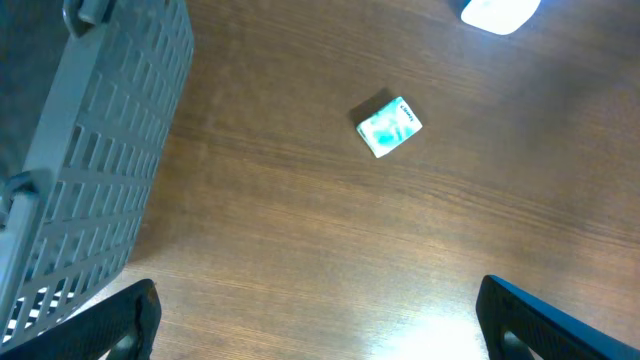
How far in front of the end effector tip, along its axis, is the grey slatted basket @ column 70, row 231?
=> 0.125 m
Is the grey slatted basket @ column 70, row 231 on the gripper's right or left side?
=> left
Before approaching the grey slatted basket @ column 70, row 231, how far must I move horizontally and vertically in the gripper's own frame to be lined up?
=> left 0.185 m; down 0.066 m
